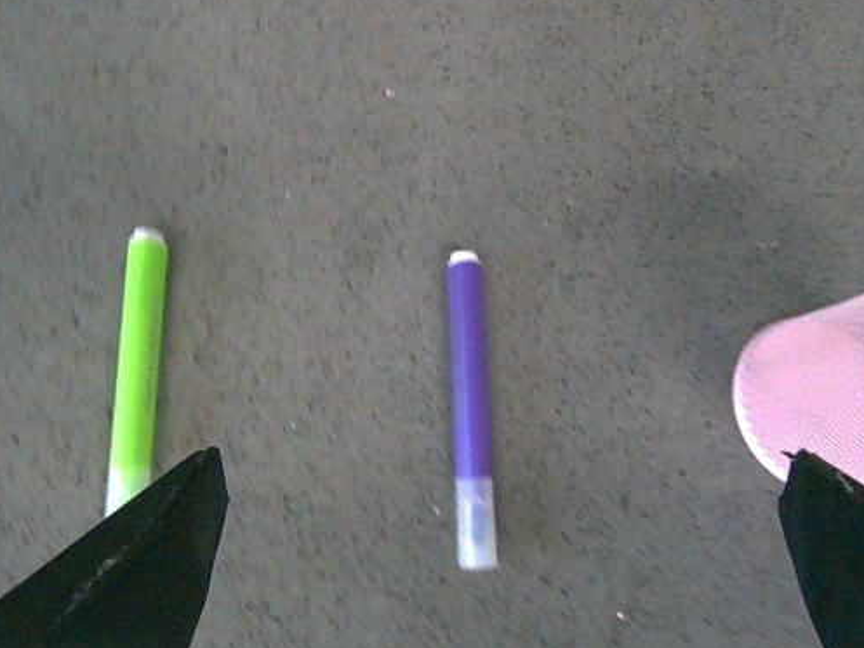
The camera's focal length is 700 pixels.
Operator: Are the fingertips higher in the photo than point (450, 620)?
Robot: Yes
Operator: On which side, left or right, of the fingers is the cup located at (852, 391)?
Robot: Right
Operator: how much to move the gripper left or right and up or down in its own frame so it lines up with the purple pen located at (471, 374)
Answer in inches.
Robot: Right 0.3 in / down 3.6 in
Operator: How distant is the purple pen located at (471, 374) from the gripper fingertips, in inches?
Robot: 7.4 in
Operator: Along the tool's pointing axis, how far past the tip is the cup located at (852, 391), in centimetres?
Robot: 12.0 cm
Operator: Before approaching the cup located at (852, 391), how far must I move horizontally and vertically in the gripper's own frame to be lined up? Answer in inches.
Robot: Right 5.4 in / down 2.7 in
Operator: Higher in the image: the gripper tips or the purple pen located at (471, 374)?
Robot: The purple pen located at (471, 374)
